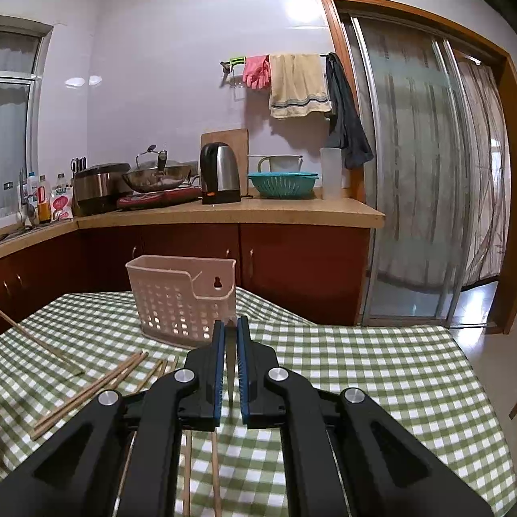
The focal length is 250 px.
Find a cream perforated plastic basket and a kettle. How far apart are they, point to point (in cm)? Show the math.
Cream perforated plastic basket: at (182, 295), depth ≈ 36.9 cm
Kettle: at (219, 170), depth ≈ 82.5 cm
Difference in the image plane ≈ 38.5 cm
Depth difference = 82.5 - 36.9 = 45.6 cm
Total distance = √(difference in the image plane² + depth difference²) = √(38.5² + 45.6²) = 59.7 cm
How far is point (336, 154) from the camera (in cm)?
81.3
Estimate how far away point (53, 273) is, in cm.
80.9
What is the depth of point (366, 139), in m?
0.88
